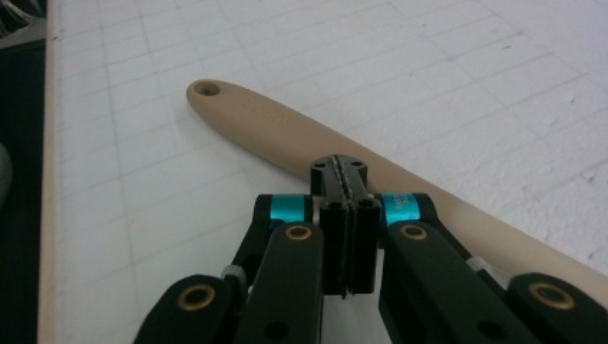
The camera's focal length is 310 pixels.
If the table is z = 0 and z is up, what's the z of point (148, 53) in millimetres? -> 0 millimetres.
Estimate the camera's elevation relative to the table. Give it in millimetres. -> 106 millimetres.
